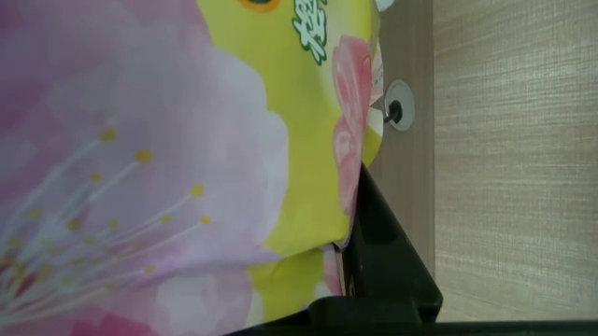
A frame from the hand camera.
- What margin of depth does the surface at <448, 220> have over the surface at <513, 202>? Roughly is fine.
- about 2 inches
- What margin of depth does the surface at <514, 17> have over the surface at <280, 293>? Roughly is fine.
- about 10 inches
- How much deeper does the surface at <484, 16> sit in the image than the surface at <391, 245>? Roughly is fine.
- about 11 inches
